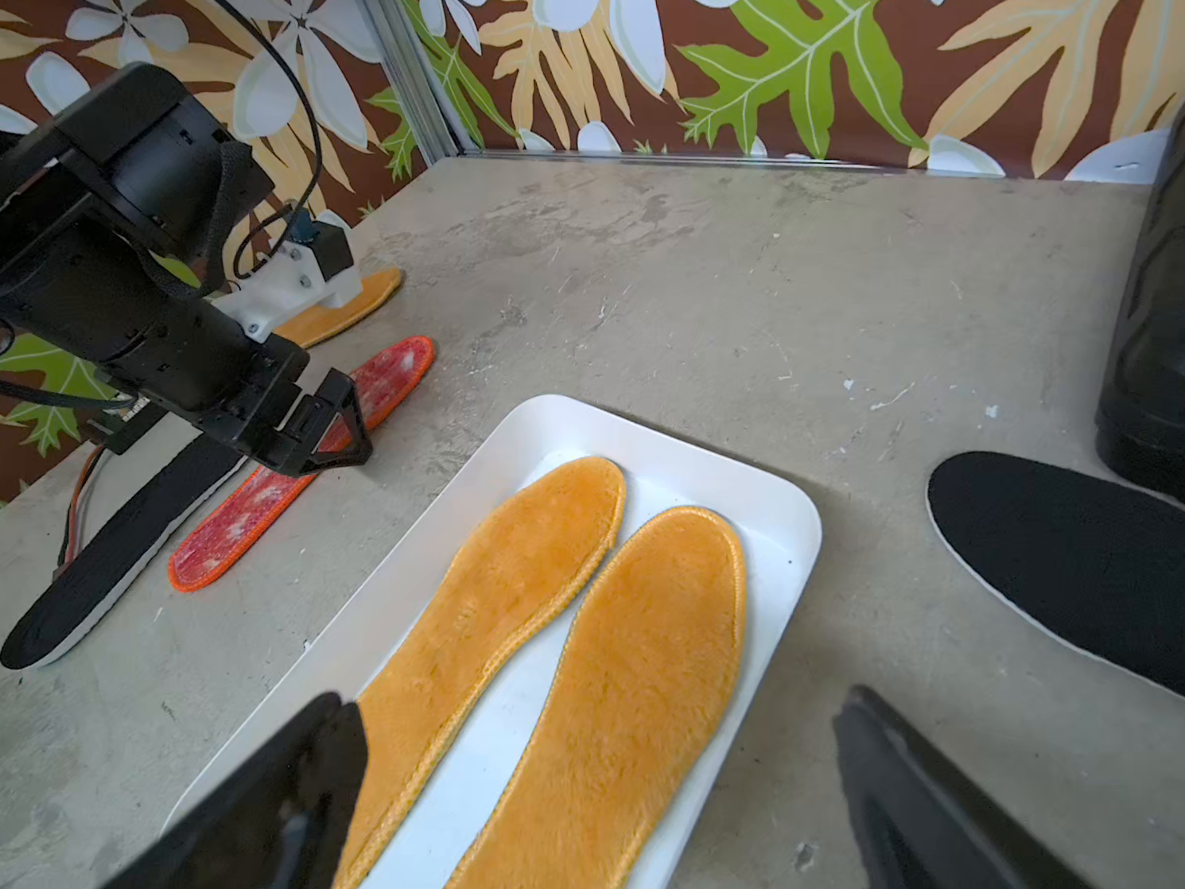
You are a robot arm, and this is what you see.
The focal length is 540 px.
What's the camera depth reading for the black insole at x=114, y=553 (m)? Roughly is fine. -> 0.40
